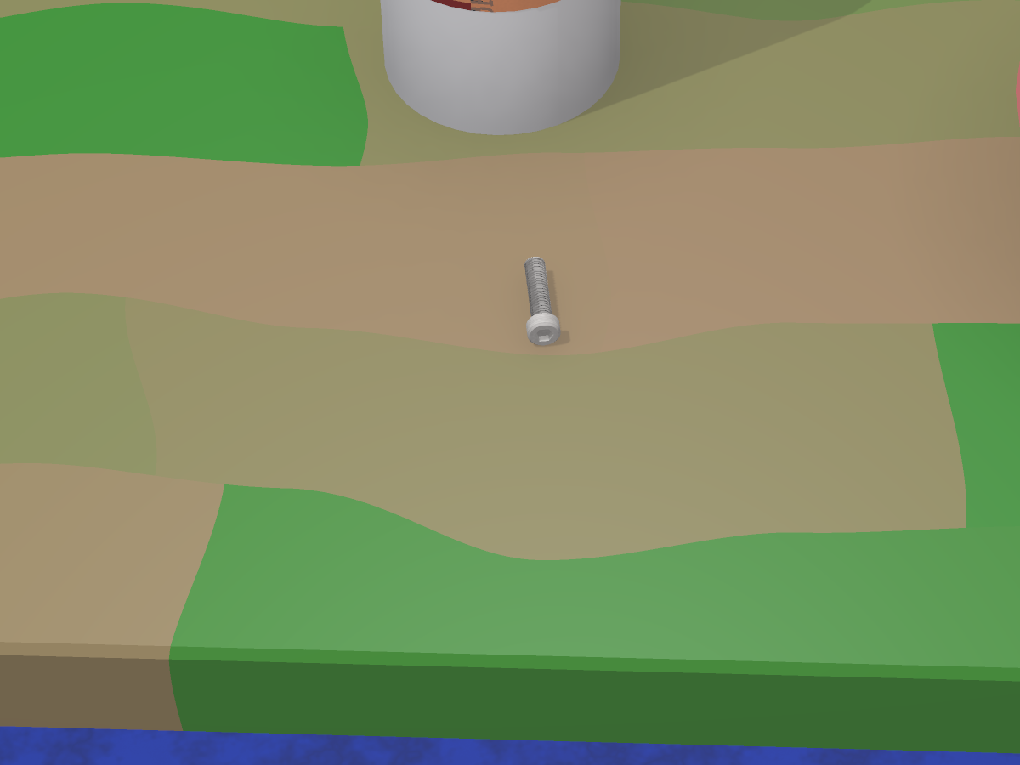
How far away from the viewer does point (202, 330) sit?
2.315 feet

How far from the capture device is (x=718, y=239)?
0.722 metres

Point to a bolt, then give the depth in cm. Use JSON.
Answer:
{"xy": [540, 304], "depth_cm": 70.1}

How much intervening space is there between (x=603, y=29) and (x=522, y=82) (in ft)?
0.081

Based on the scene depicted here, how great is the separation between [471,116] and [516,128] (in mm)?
12

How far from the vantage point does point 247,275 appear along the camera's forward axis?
28.23 inches

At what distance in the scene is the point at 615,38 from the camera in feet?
2.470

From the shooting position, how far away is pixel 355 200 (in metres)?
0.734

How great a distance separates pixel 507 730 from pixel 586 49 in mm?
178

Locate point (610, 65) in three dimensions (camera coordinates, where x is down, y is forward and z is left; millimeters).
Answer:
(-79, 755, -25)

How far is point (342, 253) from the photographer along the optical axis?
2.367ft

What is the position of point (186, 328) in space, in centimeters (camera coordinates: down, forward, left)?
(-1.3, 70.6, 7.6)

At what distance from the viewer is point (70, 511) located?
66.9cm

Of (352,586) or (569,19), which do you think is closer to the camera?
(352,586)

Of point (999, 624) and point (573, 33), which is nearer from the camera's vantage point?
point (999, 624)

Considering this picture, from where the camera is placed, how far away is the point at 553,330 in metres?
0.696

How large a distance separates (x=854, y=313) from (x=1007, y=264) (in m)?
0.040
